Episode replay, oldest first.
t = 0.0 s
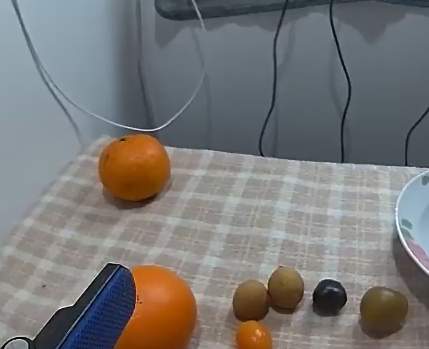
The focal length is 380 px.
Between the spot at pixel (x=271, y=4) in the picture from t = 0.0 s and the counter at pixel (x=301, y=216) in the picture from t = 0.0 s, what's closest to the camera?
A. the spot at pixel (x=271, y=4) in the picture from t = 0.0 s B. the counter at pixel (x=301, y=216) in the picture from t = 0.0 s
B
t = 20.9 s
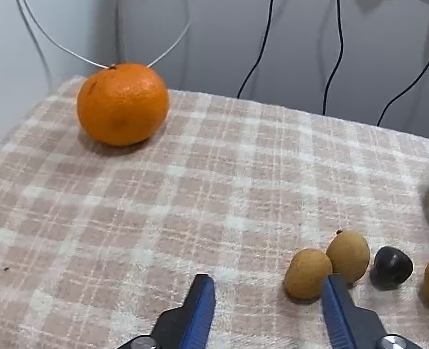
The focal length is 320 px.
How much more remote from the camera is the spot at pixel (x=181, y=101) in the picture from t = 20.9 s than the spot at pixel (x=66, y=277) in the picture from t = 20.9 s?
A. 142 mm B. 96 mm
A
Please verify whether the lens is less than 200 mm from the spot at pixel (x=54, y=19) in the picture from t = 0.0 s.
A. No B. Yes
A
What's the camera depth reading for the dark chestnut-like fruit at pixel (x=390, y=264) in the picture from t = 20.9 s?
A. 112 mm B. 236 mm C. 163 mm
C
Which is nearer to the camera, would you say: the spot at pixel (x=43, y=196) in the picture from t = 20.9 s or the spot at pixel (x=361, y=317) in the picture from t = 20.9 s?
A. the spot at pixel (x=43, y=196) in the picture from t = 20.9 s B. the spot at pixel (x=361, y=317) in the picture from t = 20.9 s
B
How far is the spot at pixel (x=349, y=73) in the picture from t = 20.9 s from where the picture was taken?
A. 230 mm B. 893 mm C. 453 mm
C
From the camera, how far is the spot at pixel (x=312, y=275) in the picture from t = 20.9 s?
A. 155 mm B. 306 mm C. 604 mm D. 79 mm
A
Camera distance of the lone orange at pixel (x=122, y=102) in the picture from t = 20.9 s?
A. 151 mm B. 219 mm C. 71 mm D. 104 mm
B
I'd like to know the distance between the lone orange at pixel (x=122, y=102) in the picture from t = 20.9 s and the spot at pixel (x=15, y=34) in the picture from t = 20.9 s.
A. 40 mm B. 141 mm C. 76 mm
B
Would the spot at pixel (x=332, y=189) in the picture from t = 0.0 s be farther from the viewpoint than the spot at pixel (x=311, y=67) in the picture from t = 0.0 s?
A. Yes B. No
B
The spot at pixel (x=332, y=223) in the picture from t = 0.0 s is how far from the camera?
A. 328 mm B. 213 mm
A
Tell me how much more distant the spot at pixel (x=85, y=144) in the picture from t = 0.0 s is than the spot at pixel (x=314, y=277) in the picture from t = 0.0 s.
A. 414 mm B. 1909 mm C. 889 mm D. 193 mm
D
